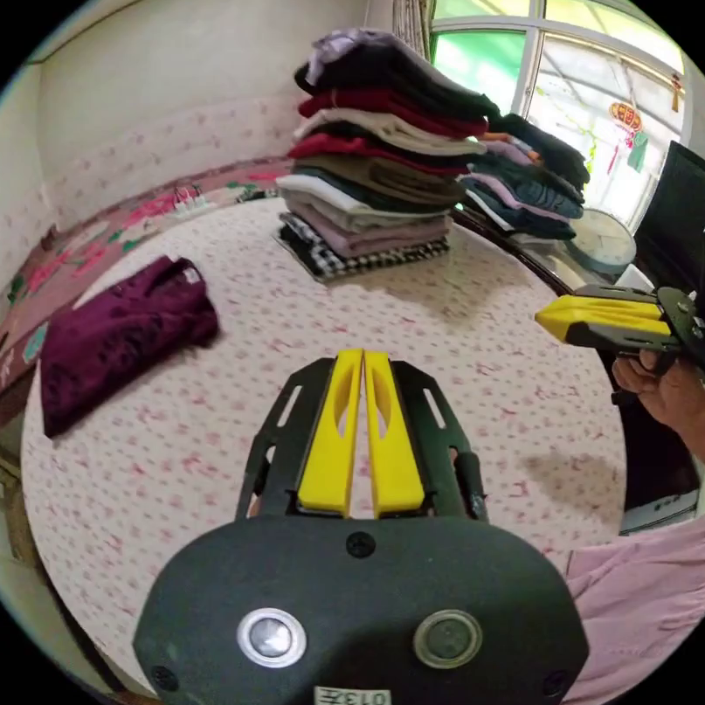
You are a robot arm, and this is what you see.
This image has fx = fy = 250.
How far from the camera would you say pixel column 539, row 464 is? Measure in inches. 11.9 in
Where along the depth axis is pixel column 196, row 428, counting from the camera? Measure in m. 0.314 m
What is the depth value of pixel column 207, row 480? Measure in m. 0.272 m
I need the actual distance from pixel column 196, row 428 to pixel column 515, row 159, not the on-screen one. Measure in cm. 106.9 cm
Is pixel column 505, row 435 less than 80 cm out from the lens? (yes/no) yes
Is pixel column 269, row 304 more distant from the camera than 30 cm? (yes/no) yes
